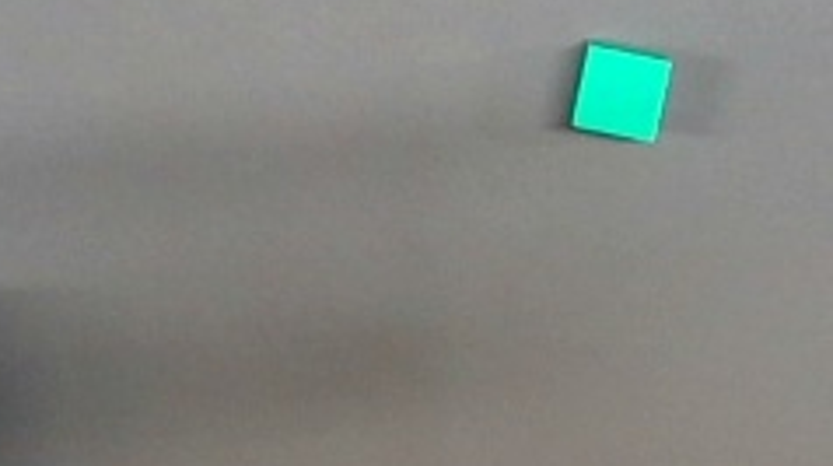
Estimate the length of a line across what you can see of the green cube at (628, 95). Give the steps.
Actual size ≈ 3.7 cm
Edge pixels: (578, 84), (664, 103)
Size in the image = √((664 - 578)² + (103 - 84)²) = 88 px
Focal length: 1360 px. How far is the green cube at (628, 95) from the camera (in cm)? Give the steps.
Distance from the camera = focal length × actual size / size in the image = 1360 × 3.7 / 88 = 57.2 cm
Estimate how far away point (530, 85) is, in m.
0.60
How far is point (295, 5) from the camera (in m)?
0.60
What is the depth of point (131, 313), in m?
0.63
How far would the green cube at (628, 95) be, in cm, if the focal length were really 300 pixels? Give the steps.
Distance from the camera = focal length × actual size / size in the image = 300 × 3.7 / 88 = 12.6 cm
